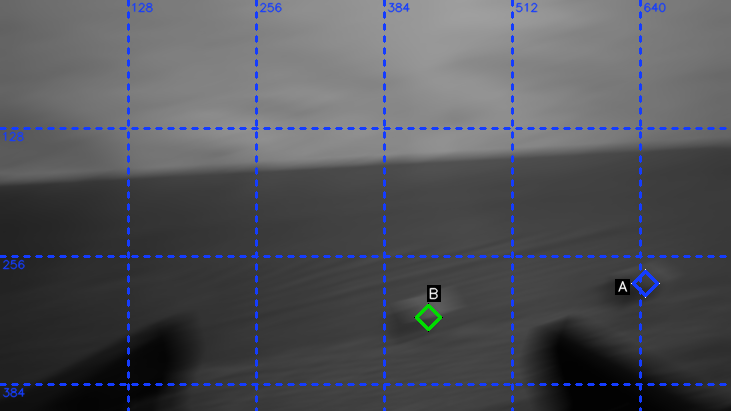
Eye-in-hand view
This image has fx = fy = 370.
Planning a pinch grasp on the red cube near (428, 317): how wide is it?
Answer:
0.03 metres
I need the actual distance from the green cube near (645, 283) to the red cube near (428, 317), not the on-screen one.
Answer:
0.22 metres
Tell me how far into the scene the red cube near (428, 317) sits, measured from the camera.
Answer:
0.31 metres
